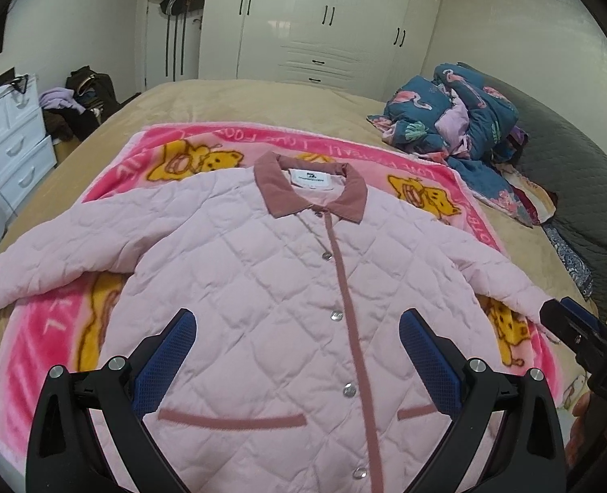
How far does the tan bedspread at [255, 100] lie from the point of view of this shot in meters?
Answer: That's 0.988 metres.
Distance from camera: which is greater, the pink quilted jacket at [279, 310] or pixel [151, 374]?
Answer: Looks like the pink quilted jacket at [279, 310].
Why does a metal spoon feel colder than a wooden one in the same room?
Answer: Metal conducts heat away from your hand faster than wood does.
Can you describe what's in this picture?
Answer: A pale pink quilted jacket is spread out on a bright pink blanket on a bed, with gripper jaws in front, bunched-up bedding to the right and white cabinets behind.
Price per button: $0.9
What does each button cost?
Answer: $0.9 per button
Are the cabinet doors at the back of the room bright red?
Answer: No, they're white.
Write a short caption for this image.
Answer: A buttoned jacket lies flat on a bed in front of a pair of gripper jaws.
